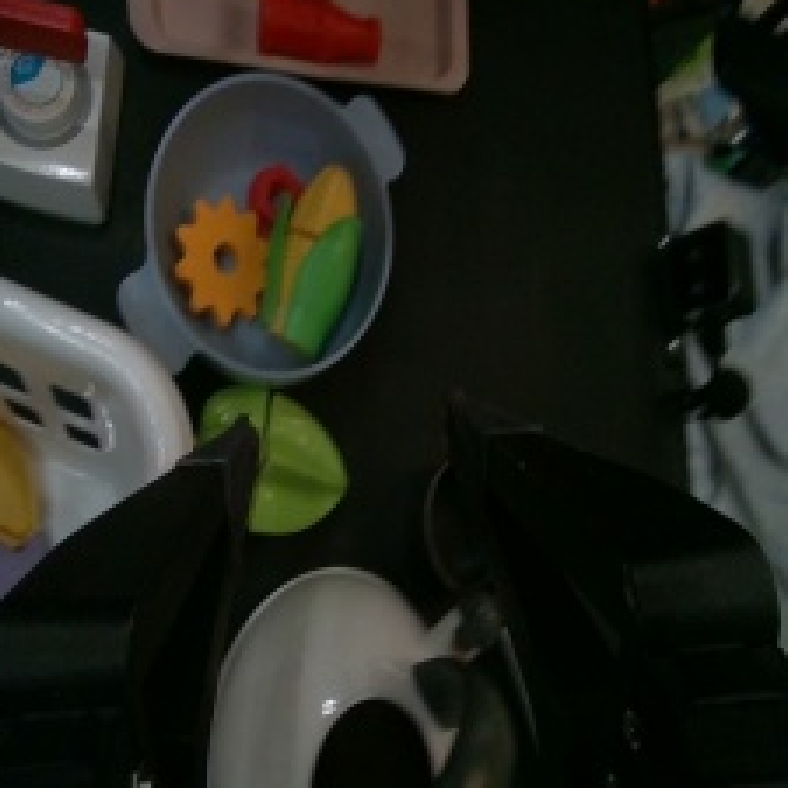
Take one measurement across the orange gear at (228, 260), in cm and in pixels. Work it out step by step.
Real span ≈ 4.2 cm
Edges: (180, 260), (264, 260)
Span in pixels = 264 - 180 = 84 px
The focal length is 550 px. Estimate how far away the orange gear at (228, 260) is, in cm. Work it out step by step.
Depth = focal length * real span / span in pixels = 550 * 4.2 / 84 = 27.5 cm
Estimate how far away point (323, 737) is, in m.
0.200
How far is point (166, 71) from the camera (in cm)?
30.4
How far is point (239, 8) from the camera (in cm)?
32.0
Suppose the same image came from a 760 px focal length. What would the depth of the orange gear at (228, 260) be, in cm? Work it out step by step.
Depth = focal length * real span / span in pixels = 760 * 4.2 / 84 = 38.0 cm
